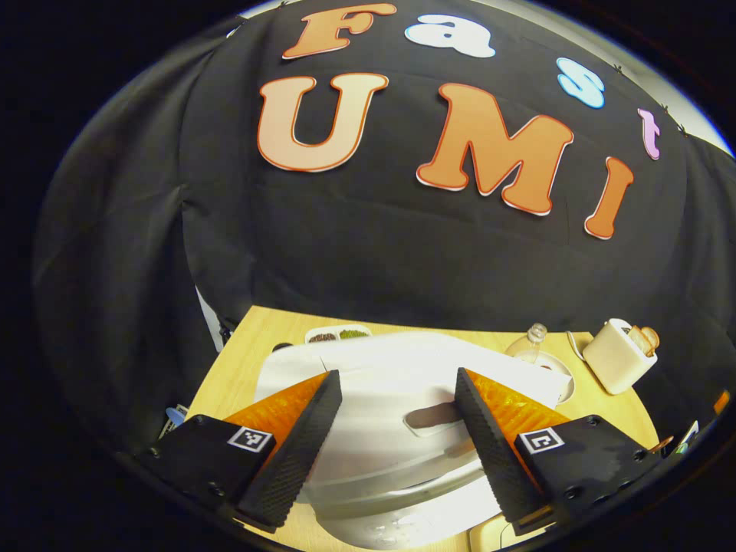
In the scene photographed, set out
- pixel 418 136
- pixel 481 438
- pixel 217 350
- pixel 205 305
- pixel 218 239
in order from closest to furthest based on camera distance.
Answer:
pixel 481 438, pixel 418 136, pixel 218 239, pixel 205 305, pixel 217 350

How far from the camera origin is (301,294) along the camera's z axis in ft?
2.099

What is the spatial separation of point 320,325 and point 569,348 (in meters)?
0.704

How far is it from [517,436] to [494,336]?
0.545m

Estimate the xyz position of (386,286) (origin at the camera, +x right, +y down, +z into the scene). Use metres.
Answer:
(0.043, 0.028, 0.586)

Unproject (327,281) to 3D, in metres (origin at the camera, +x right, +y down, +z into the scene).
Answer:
(-0.100, 0.016, 0.598)

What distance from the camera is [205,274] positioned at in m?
0.698

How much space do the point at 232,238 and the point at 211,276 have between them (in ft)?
0.626

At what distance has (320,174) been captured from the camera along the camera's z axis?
462mm

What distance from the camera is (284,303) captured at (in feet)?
2.207

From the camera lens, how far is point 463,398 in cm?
12.3

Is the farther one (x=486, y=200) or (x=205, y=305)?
(x=205, y=305)

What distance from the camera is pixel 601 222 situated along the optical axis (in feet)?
1.354

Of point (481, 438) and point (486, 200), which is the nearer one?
point (481, 438)

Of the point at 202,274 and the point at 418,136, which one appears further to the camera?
the point at 202,274

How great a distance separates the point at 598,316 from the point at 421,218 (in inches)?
30.44

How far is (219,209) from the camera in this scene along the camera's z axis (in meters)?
0.574

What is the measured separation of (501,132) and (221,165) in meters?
0.665

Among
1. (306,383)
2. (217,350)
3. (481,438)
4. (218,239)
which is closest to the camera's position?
(481,438)

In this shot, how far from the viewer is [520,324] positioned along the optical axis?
24.01 inches

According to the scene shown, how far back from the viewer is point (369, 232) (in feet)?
1.692

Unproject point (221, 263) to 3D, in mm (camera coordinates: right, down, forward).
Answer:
(-473, -46, 686)

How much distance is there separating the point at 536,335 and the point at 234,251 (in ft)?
2.543
